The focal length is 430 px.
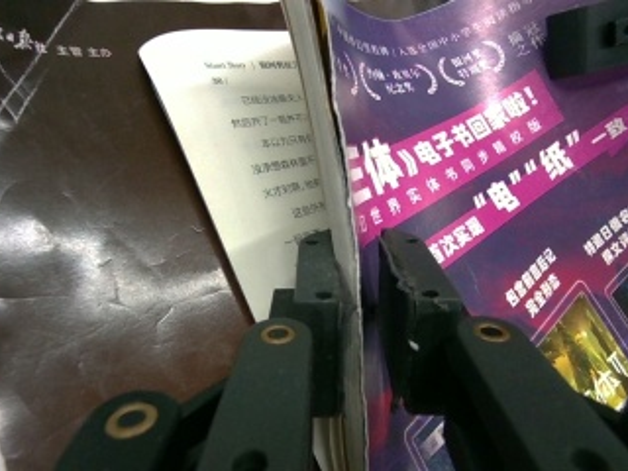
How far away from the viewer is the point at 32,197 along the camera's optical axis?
4.06 inches

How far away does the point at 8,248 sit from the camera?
9.8cm

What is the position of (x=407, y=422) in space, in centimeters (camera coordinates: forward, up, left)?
(9.4, -4.2, -2.1)

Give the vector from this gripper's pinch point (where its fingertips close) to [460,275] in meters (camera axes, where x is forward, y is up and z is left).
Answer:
(0.014, -0.005, -0.032)

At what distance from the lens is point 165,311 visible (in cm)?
10.7

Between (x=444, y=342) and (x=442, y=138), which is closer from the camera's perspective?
(x=444, y=342)

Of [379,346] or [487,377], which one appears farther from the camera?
[379,346]

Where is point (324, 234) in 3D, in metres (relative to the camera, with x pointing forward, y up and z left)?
(0.110, 0.000, -0.003)

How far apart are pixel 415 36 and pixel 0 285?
154 millimetres

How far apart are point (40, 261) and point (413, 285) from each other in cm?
8.5

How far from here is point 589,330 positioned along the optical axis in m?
0.151

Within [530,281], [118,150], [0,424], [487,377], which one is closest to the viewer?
[487,377]

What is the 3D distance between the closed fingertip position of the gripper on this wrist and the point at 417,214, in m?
0.025

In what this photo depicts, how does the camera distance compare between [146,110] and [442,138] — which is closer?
[146,110]

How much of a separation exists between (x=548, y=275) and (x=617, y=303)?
1.54 inches

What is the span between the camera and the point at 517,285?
13.9 centimetres

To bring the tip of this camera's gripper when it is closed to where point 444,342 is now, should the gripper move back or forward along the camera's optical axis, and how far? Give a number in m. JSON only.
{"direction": "back", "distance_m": 0.040}

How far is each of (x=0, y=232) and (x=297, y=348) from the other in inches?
3.10

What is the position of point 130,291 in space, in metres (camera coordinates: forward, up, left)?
(0.106, -0.014, 0.045)

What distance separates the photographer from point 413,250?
0.092 metres

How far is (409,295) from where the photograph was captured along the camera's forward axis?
0.246ft

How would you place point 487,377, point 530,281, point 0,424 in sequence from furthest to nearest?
point 530,281, point 0,424, point 487,377

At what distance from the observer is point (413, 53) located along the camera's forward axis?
6.28 inches

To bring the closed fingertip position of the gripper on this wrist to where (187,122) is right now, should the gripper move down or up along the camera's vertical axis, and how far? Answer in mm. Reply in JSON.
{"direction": "up", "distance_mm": 40}

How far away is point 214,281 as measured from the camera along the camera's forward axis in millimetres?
115

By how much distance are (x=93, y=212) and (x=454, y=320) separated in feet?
0.294

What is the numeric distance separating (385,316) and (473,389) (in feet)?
0.101
